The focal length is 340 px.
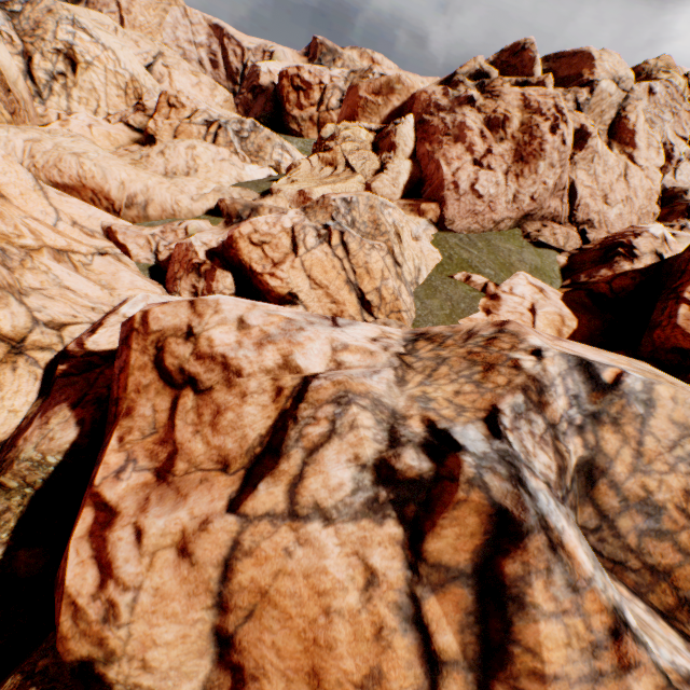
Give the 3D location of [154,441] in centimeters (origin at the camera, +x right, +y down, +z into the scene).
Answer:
(-273, 138, 495)

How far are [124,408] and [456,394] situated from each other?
5.04 meters

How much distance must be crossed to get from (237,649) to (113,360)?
19.6 ft

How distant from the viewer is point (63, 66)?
35.1 metres

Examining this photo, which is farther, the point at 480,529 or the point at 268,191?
the point at 268,191

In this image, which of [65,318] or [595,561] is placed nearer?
[595,561]

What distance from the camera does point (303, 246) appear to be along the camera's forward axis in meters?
10.0

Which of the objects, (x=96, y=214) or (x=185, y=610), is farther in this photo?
(x=96, y=214)

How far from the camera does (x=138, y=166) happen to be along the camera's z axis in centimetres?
1458

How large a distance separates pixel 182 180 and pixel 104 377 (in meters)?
11.1

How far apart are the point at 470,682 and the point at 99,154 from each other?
17099 mm

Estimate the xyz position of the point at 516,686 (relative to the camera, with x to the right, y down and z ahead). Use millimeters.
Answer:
(1564, 3104, 3139)

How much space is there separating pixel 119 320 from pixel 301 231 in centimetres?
526

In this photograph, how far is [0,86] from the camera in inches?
755

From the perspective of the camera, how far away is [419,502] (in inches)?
144

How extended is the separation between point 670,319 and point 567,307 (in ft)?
8.92

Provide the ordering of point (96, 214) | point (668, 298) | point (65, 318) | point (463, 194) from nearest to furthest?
1. point (65, 318)
2. point (668, 298)
3. point (96, 214)
4. point (463, 194)

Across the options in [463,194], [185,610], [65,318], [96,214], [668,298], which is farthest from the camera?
[463,194]

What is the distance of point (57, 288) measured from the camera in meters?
8.50

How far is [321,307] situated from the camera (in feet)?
33.7

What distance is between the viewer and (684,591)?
3822 mm

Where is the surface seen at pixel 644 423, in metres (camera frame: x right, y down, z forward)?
(3.94, 1.03, 4.54)

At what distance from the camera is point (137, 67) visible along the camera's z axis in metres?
39.8
